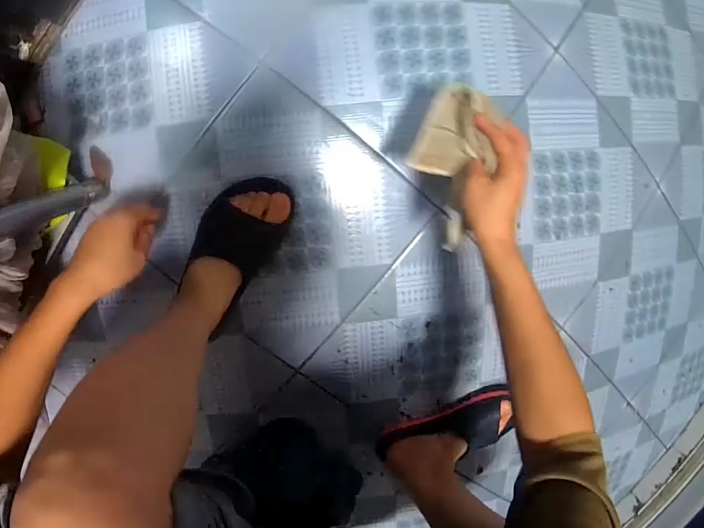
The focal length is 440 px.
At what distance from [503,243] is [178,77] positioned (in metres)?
0.445

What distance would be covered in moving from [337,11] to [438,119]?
217mm

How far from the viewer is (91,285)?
360mm

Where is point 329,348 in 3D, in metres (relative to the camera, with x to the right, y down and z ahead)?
(-0.031, 0.122, 0.632)

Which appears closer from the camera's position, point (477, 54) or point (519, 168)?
point (519, 168)

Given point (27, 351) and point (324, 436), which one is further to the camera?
point (324, 436)

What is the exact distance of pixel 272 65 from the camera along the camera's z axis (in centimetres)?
52.4

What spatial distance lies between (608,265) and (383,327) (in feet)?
1.329

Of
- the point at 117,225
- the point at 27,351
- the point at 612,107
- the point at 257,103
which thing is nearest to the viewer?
the point at 27,351

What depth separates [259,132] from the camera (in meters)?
0.545

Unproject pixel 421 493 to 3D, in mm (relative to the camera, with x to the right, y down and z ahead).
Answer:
(108, 326, 564)

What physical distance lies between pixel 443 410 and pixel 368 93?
0.490 meters

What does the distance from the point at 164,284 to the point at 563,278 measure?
0.604 m

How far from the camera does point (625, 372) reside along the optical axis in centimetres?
74.1

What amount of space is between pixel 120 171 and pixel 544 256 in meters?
0.630

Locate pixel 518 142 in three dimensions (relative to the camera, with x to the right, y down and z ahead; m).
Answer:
(0.178, -0.122, 0.428)

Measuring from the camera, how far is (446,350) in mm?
656

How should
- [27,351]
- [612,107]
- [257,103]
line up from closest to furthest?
[27,351]
[257,103]
[612,107]

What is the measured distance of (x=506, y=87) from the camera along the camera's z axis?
0.563 meters

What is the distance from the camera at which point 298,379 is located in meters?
0.638

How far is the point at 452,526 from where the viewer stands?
526mm

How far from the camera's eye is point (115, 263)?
1.243 ft

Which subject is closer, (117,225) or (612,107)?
(117,225)
